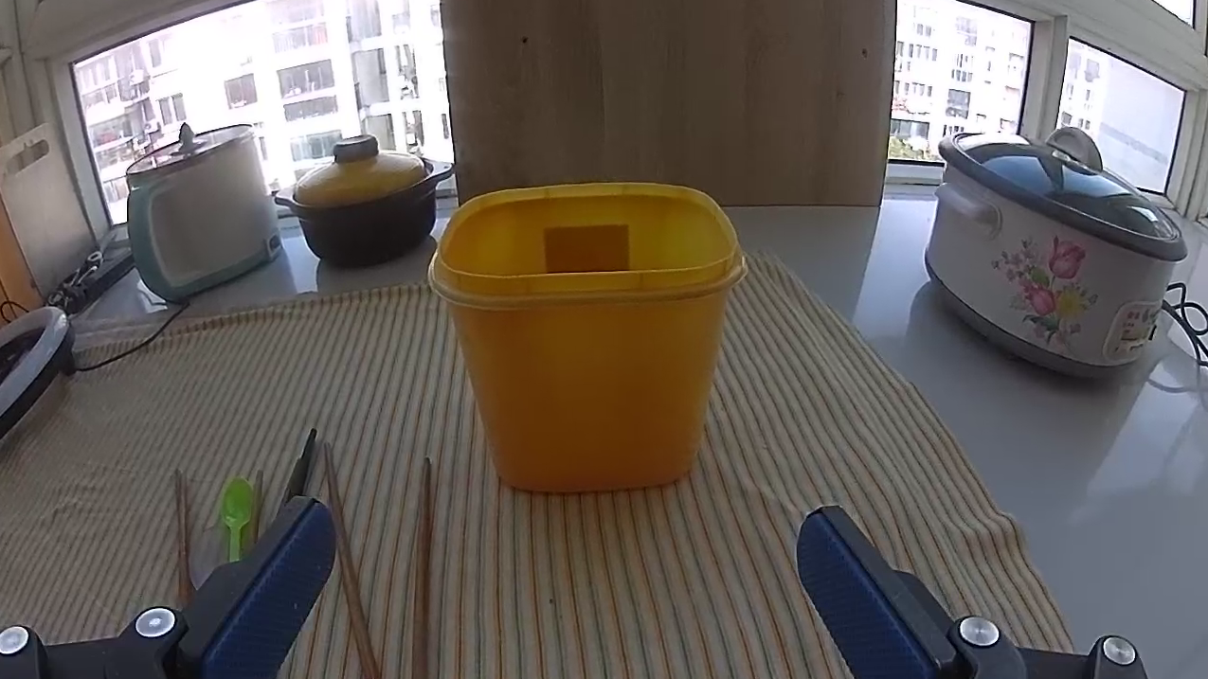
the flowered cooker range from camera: 32.3 centimetres
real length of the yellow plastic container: 17.2 centimetres
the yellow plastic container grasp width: 11.9 centimetres
